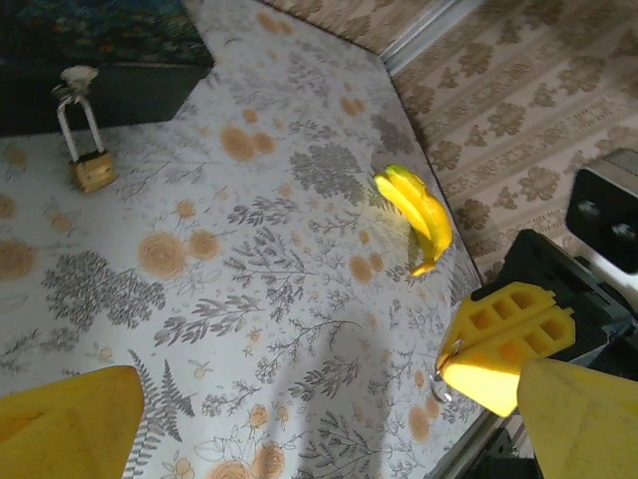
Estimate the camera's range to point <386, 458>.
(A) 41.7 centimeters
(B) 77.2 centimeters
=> (A) 41.7 centimeters
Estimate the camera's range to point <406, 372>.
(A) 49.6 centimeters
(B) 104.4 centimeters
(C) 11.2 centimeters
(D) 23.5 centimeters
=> (A) 49.6 centimeters
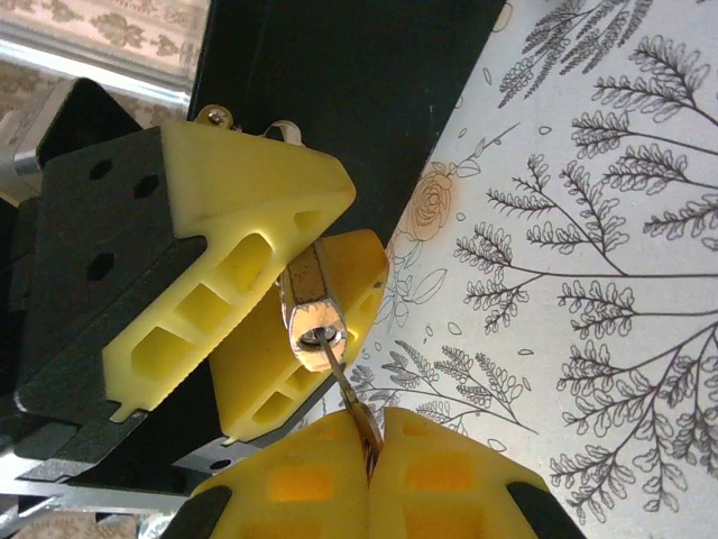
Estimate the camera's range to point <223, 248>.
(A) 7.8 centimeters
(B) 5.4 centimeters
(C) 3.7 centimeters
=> (A) 7.8 centimeters
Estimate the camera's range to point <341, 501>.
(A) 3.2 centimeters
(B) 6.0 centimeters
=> (B) 6.0 centimeters
